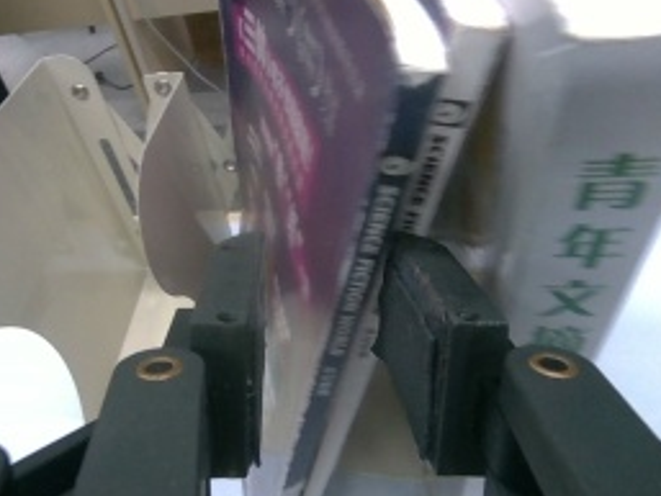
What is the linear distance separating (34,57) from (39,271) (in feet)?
7.16

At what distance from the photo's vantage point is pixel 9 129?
0.25 m

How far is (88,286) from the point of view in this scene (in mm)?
318

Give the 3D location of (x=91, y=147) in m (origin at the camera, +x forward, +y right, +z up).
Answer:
(0.316, -0.141, 0.059)

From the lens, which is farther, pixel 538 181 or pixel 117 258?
pixel 117 258

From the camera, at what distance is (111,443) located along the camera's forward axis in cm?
5.5

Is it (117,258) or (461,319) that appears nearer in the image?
(461,319)

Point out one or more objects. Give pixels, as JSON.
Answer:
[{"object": "purple-covered paperback book", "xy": [309, 124]}]

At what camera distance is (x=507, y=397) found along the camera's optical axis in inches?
2.72

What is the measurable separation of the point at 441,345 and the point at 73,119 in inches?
11.42

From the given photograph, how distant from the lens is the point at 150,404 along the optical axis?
61mm

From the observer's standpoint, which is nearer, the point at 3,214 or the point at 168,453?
the point at 168,453

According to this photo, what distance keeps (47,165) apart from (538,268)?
0.885 ft

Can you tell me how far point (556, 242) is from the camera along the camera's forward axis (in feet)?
0.26

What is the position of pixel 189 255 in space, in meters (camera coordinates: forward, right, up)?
(0.291, -0.075, -0.004)

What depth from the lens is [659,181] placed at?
0.07m

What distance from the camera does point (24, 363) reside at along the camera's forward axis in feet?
1.16

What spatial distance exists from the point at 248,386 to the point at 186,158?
0.23m
